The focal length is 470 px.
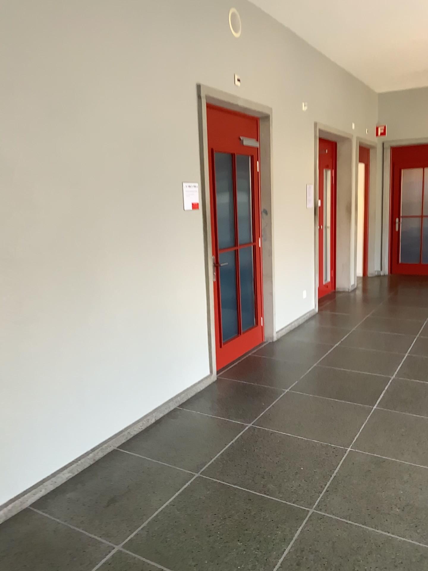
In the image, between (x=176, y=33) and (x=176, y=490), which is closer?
(x=176, y=490)

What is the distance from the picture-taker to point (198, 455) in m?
2.94

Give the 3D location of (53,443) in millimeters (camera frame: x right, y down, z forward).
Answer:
(-911, 939, 2707)

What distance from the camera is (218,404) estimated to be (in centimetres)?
368

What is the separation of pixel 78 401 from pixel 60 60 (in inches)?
77.0

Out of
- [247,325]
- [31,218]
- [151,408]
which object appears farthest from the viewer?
[247,325]

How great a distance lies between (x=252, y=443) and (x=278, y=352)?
190cm

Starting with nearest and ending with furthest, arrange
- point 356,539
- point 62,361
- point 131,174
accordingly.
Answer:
point 356,539 < point 62,361 < point 131,174

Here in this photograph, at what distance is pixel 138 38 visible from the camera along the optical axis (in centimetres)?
314

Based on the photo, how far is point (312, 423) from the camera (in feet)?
10.8

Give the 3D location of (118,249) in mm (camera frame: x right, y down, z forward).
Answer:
(-619, -192, 3094)

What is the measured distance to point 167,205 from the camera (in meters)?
3.55

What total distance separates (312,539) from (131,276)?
189 centimetres

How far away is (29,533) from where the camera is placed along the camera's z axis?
229 cm

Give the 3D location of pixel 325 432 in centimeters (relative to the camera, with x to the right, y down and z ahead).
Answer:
(75, 102, 315)

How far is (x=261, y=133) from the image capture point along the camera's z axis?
486 centimetres

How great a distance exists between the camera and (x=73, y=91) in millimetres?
2695

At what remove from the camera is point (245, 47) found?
448cm

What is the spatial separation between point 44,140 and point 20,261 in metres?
0.66

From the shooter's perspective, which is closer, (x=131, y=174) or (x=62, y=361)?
(x=62, y=361)

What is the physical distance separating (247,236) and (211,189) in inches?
37.7

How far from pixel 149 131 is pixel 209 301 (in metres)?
1.52
